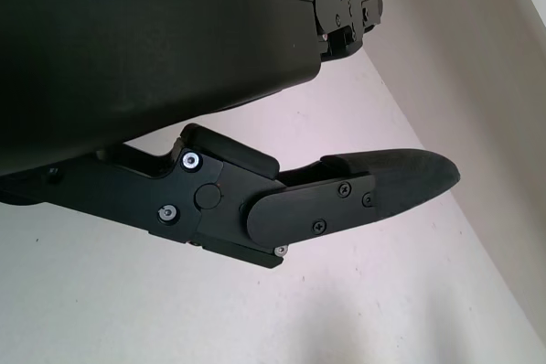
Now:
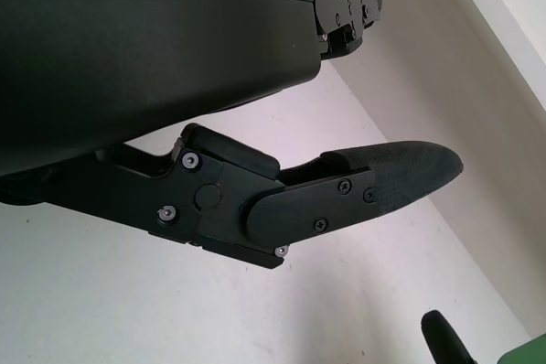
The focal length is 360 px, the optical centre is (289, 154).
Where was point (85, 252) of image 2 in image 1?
[95, 268]
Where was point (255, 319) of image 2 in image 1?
[264, 337]
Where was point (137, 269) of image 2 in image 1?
[147, 286]
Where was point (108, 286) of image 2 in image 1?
[116, 305]
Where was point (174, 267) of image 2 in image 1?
[185, 283]
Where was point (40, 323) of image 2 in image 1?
[45, 345]
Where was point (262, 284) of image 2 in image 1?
[273, 300]
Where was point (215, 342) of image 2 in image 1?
[221, 363]
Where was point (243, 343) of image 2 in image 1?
[250, 363]
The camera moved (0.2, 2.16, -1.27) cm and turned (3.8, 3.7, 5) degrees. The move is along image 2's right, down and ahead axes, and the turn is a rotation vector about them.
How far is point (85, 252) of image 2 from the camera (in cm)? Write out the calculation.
In image 1: (95, 268)
Lens distortion: small
Without the rotation = (95, 268) rotated by (-3.8, -3.7, -5) degrees = (71, 319)
Shift in y = 319 − 252 = 67 px
Pixels from centre = 319 − 154 = 165 px
Depth = (focal length × move down − pixels from centre × move ahead) / shift = (360 × 2.16 − 165 × (-1.27)) / 67 = (777.6 − (-209.55)) / 67 = 987.15 / 67 = 14.7 cm
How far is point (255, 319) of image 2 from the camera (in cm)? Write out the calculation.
In image 1: (264, 337)
Lens distortion: small
Without the rotation = (264, 337) rotated by (-3.8, -3.7, -5) degrees = (257, 372)
Shift in y = 372 − 319 = 53 px
Pixels from centre = 372 − 154 = 218 px
Depth = (focal length × move down − pixels from centre × move ahead) / shift = (360 × 2.16 − 218 × (-1.27)) / 53 = (777.6 − (-276.86)) / 53 = 1054.46 / 53 = 19.9 cm
